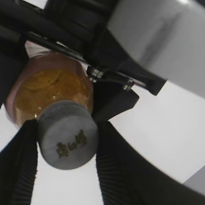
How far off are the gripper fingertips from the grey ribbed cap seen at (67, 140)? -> 2.0 centimeters
